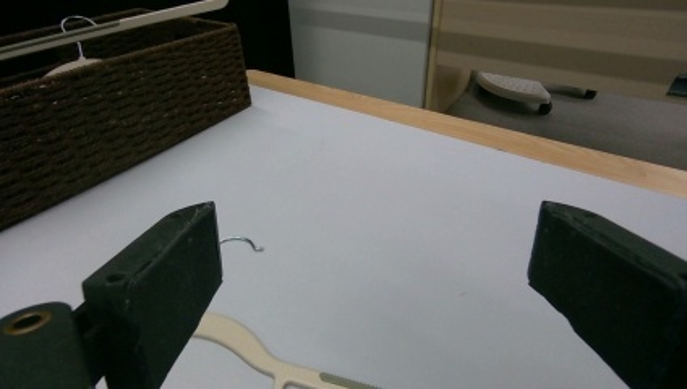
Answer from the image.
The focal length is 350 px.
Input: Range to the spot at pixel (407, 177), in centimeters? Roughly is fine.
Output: 39 centimeters
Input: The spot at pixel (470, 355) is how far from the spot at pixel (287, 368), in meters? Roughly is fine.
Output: 0.12 meters
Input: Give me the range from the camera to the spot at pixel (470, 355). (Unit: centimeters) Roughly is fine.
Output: 23 centimeters
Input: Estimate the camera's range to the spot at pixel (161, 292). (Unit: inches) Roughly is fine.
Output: 3 inches
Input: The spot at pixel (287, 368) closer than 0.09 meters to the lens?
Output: no
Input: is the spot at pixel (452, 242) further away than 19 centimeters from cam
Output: yes
